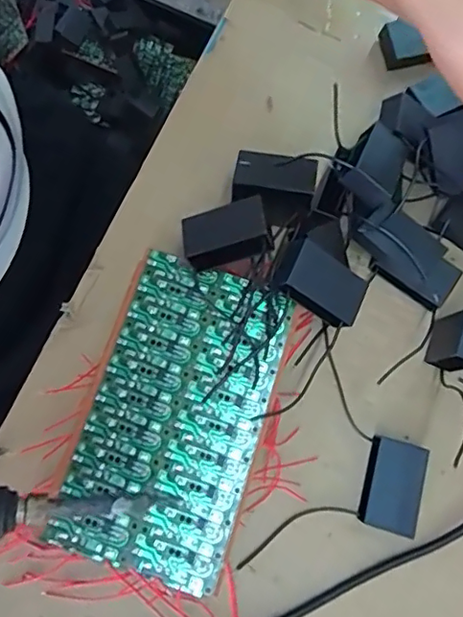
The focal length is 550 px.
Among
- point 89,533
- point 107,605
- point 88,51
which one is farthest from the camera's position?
point 88,51

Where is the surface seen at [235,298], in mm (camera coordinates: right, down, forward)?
(2, -6, 317)

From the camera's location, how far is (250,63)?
39.0 cm

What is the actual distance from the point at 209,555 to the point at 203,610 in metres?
0.04

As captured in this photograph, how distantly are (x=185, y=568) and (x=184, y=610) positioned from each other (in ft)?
0.12

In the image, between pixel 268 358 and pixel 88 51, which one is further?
pixel 88 51

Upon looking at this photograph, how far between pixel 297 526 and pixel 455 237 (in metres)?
0.20

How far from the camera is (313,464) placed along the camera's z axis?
334mm

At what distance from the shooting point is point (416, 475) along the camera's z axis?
322mm

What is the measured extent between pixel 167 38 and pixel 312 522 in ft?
2.62

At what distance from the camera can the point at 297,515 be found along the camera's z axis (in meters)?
0.33

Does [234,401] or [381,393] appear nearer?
[234,401]

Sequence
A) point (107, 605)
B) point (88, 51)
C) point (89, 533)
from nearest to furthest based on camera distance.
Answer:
point (89, 533) < point (107, 605) < point (88, 51)

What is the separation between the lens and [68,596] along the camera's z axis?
314 mm

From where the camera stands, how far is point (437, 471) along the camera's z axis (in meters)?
0.34

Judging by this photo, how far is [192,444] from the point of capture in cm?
30.2

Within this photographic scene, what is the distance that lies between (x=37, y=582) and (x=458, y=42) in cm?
35.2

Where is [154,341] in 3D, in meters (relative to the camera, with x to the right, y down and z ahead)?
(-0.043, 0.017, 0.310)

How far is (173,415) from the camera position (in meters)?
0.30

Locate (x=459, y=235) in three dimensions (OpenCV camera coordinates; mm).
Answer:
(145, -47, 350)

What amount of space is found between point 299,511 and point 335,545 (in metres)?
0.03

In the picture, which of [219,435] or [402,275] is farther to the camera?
[402,275]

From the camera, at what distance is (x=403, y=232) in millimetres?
332
